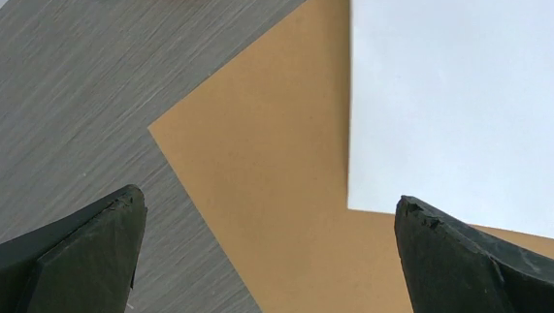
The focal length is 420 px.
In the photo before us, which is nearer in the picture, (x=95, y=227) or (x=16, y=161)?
(x=95, y=227)

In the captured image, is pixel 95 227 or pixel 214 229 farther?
pixel 214 229

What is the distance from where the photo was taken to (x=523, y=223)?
341 millimetres

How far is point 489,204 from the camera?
34.7 centimetres

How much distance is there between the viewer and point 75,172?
1.481ft

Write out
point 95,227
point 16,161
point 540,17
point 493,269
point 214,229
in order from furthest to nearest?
point 16,161
point 214,229
point 540,17
point 95,227
point 493,269

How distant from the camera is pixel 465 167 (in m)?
0.351

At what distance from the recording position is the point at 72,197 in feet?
1.480

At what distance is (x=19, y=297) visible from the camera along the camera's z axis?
77mm

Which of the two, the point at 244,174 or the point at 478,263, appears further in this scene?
the point at 244,174

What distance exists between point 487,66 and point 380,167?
12.0 centimetres

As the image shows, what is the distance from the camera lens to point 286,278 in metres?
0.388

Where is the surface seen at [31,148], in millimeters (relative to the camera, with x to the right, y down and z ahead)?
(-274, -9, 467)

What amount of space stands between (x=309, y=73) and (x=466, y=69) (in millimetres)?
135

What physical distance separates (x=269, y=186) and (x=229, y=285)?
0.103m

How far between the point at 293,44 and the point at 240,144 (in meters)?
0.109

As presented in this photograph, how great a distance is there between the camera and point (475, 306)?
0.291ft

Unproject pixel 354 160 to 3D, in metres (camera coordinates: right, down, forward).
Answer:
(0.070, 0.003, 0.377)

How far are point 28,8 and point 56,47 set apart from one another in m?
0.064

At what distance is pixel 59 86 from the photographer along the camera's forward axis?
461 mm

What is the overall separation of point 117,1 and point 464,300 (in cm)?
45.9

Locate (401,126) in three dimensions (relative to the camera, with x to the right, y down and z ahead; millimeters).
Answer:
(108, -26, 365)

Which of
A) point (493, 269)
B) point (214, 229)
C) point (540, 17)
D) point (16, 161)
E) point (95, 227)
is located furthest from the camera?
point (16, 161)
